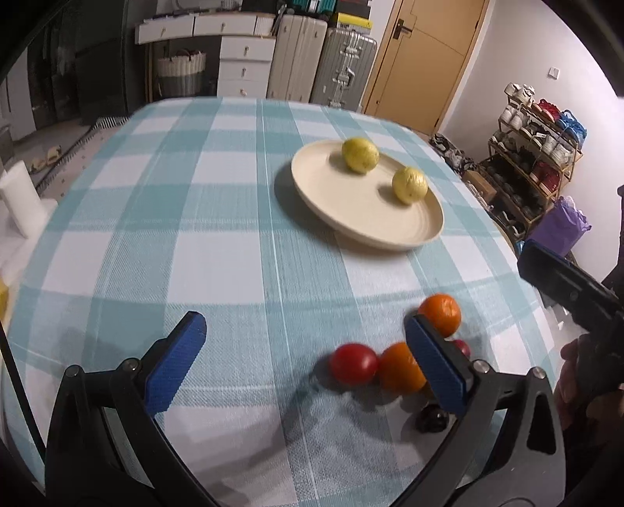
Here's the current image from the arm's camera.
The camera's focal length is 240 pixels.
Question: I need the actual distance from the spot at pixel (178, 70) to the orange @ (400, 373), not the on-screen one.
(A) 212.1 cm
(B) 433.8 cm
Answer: (A) 212.1 cm

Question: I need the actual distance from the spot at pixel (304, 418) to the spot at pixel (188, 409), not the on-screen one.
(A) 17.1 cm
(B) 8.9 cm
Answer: (B) 8.9 cm

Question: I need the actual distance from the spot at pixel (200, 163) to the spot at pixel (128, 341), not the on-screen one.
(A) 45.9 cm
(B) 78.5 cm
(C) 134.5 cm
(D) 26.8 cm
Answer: (D) 26.8 cm

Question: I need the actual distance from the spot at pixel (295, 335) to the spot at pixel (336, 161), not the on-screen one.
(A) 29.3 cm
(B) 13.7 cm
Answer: (A) 29.3 cm

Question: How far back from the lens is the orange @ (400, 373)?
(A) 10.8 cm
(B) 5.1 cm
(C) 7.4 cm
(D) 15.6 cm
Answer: (D) 15.6 cm

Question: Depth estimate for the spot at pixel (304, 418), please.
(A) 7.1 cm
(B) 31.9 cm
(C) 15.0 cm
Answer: (C) 15.0 cm

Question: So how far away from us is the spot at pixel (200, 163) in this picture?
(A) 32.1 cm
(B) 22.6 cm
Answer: (A) 32.1 cm

